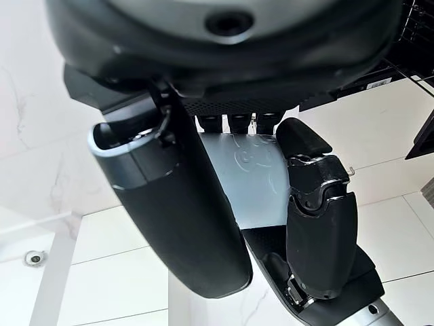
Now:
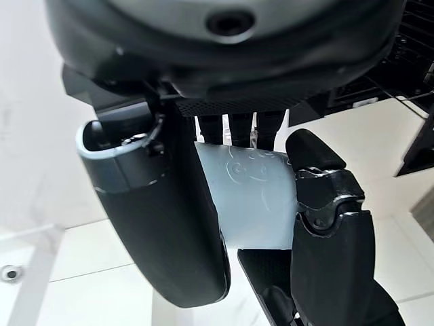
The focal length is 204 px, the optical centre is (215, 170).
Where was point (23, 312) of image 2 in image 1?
[49, 293]
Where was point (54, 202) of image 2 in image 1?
[71, 191]
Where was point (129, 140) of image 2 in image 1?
moved
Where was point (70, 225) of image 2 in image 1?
[87, 212]
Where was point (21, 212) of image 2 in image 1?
[40, 201]
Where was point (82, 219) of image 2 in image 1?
[98, 206]
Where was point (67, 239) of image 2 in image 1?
[85, 225]
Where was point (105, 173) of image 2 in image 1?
on the gripper
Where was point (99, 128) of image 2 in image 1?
on the gripper
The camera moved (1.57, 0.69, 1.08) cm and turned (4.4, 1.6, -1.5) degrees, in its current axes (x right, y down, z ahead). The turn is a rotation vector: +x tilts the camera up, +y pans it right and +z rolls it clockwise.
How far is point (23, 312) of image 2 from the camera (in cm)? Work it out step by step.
In image 1: (49, 293)
Lens distortion: small
Corrected for the turn = (49, 293) rotated by (-4.4, -1.6, 1.5) degrees = (27, 314)
Parallax in x = 27 - 23 = 4 px, too small to triangulate
Depth: about 82.6 cm
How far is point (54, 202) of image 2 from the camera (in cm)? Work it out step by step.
In image 1: (71, 191)
Lens distortion: small
Corrected for the turn = (71, 191) rotated by (-4.4, -1.6, 1.5) degrees = (60, 204)
Parallax in x = 60 - 54 = 6 px, too small to triangulate
Depth: about 87.2 cm
